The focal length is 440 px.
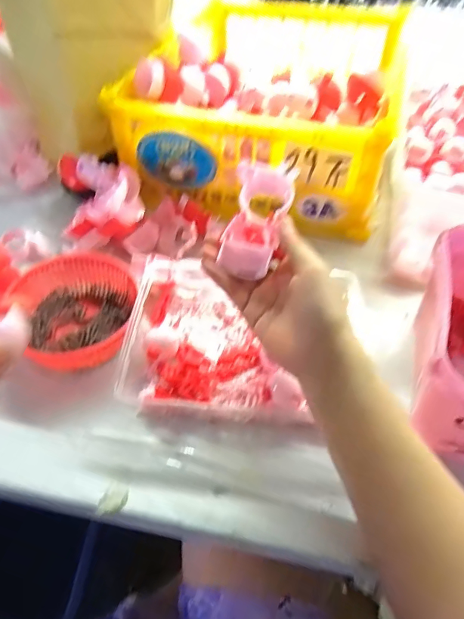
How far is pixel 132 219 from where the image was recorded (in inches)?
20.65

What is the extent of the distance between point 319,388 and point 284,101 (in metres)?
0.41

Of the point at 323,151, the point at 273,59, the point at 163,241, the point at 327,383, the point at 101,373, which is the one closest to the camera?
the point at 327,383

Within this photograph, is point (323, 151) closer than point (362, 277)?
Yes

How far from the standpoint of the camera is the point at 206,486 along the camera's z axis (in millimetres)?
358

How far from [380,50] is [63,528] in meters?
1.04

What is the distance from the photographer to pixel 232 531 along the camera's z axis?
1.121ft

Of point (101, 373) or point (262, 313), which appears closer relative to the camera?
point (262, 313)

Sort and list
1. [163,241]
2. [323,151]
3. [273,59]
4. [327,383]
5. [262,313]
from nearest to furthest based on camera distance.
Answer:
[327,383] → [262,313] → [323,151] → [163,241] → [273,59]

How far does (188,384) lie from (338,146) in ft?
1.00

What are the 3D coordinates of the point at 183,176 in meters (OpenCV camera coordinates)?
(-0.063, -0.175, 0.577)

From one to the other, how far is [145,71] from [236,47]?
345 millimetres

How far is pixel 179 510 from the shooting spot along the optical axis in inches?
13.76

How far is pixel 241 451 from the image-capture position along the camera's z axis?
39.1 centimetres

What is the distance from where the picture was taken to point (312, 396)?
0.32 meters

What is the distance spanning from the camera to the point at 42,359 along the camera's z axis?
418 millimetres

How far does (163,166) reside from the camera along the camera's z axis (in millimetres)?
571

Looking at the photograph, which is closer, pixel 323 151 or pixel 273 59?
pixel 323 151

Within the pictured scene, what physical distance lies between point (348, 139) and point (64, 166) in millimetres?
360

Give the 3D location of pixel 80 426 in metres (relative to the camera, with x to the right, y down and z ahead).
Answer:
(-0.139, 0.108, 0.403)

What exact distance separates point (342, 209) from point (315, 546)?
0.38 metres

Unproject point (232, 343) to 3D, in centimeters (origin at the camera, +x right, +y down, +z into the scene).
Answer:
(0.1, 3.4, 44.7)

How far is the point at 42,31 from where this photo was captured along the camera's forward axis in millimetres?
541
